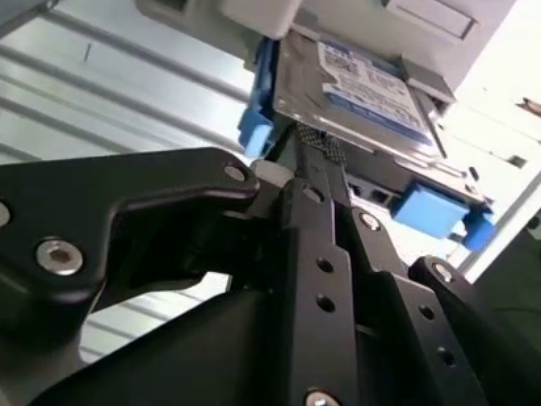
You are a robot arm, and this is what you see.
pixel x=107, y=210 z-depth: 3.4 inches.
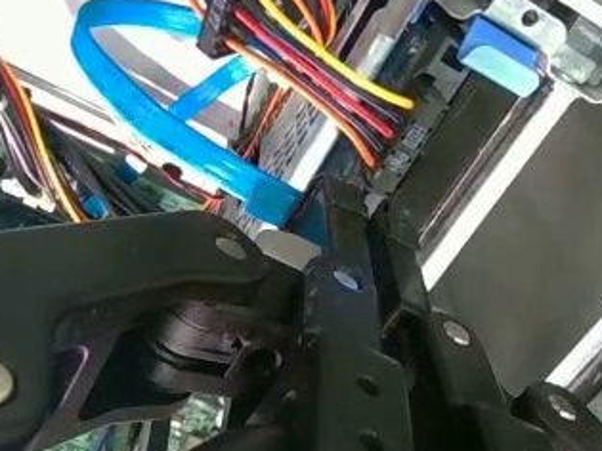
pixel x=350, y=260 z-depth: 5.1 inches.
